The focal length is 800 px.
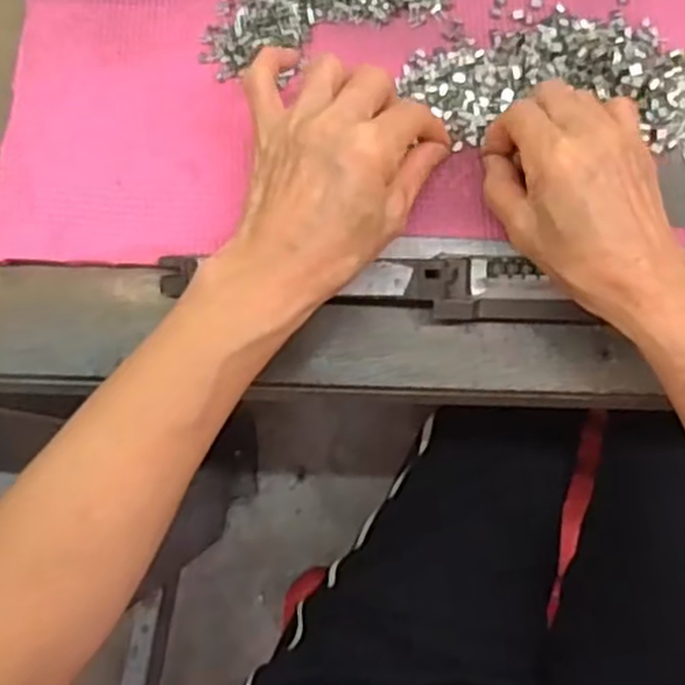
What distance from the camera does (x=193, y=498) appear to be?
3.404 ft

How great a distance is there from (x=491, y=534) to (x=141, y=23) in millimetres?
425

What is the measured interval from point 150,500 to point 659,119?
1.053 feet

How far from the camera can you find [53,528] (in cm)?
34.0

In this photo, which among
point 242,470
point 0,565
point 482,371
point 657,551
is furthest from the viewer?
point 242,470

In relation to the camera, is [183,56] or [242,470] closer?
[183,56]

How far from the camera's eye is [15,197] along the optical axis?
43.0 centimetres

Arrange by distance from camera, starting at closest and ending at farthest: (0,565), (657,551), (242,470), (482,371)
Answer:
(0,565) → (482,371) → (657,551) → (242,470)

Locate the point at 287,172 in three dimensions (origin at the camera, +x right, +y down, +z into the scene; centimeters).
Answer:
(-2.5, -7.9, 36.5)

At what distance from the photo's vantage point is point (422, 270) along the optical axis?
399mm

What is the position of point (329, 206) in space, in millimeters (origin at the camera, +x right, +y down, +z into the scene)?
(-5, -62, 354)

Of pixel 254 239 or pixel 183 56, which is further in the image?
pixel 183 56

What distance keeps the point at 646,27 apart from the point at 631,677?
42.5 centimetres

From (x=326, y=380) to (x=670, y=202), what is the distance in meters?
0.209

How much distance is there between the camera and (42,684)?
33.8 cm

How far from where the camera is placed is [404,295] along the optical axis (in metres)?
0.403

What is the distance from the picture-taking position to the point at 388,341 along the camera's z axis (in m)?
0.421

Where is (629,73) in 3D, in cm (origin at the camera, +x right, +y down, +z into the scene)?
(15.6, -14.7, 40.9)

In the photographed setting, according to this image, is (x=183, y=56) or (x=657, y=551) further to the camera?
(x=657, y=551)

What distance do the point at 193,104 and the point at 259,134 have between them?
0.078 meters

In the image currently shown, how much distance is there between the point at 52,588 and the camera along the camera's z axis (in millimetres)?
338

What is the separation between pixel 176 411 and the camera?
349 mm

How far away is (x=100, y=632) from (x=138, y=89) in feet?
0.891
